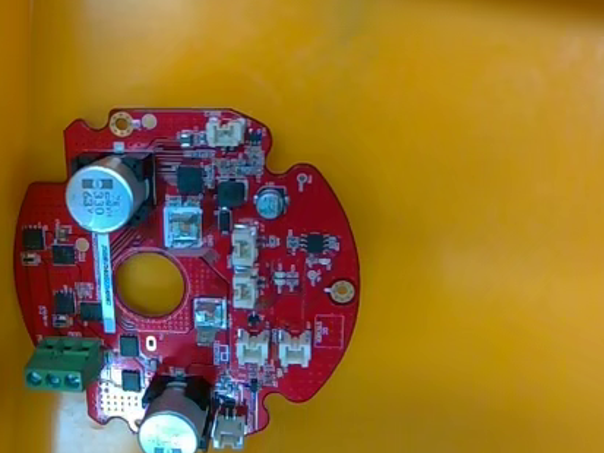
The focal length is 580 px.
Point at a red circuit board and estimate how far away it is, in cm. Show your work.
Pixel: (316, 290)
Endpoints: (14, 268), (358, 273)
Apparent span = sqrt((358 - 14)^2 + (273 - 268)^2) = 344 px
Actual span ≈ 9.0 cm
Distance from the camera = focal length * actual span / apparent span = 580 * 9.0 / 344 = 15.2 cm
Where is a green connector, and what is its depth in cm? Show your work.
Pixel: (56, 364)
Endpoints: (28, 363), (103, 363)
Apparent span = 103 - 28 = 75 px
Actual span ≈ 1.9 cm
Distance from the camera = focal length * actual span / apparent span = 580 * 1.9 / 75 = 14.7 cm
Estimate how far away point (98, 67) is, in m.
0.143
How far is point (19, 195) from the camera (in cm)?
14.7
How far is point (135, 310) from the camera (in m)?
0.154
